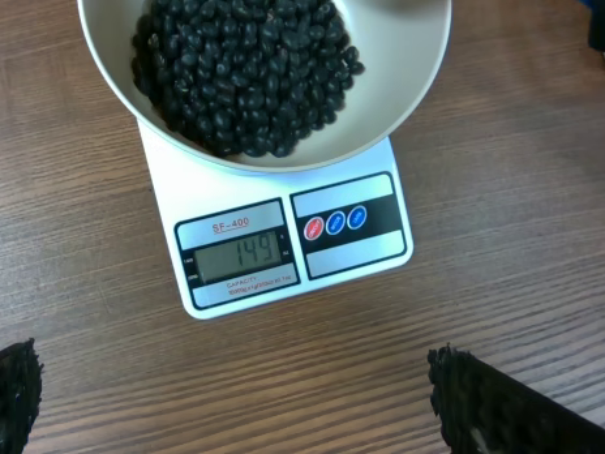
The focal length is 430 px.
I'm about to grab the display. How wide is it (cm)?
2.1 centimeters

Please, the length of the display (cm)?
5.1 centimeters

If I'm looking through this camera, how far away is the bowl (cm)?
22.7 centimeters

